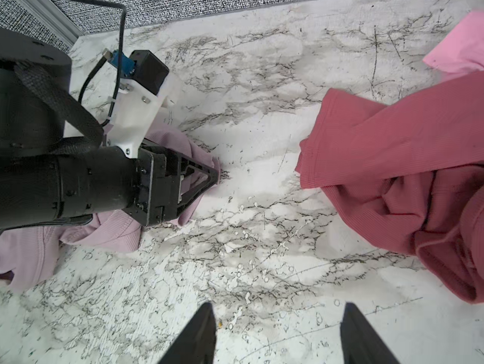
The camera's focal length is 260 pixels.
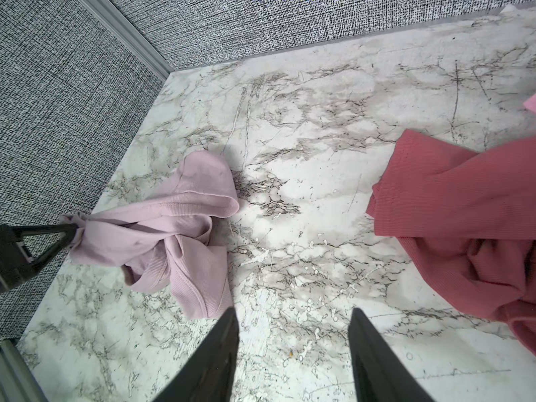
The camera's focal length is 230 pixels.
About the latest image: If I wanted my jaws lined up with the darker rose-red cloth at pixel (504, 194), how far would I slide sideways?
In the left-right direction, the darker rose-red cloth at pixel (504, 194) is displaced from the claw by 18.2 cm right.
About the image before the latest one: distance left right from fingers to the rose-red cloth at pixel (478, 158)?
The left/right gap between the gripper fingers and the rose-red cloth at pixel (478, 158) measures 15.3 cm right.
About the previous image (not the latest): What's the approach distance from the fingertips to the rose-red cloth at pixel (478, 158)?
Depth-wise, along the approach, the rose-red cloth at pixel (478, 158) lies in front of the fingers by 11.4 cm.
